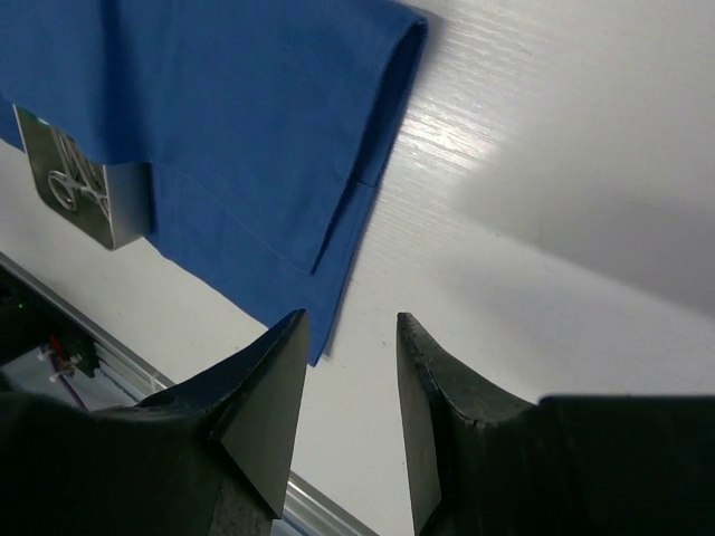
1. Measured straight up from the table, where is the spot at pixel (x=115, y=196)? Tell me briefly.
It's 1.0 inches up.
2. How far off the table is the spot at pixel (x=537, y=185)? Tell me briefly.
Its height is 0.0 inches.
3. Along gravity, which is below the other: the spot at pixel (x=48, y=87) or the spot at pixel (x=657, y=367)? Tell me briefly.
It's the spot at pixel (x=657, y=367).
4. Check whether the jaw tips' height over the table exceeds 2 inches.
Yes
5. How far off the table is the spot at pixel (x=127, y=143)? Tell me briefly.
It's 0.8 inches up.
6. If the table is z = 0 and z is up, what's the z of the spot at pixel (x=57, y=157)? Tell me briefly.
Its height is 0.9 inches.
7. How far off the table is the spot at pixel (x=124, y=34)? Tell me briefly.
Its height is 0.6 inches.
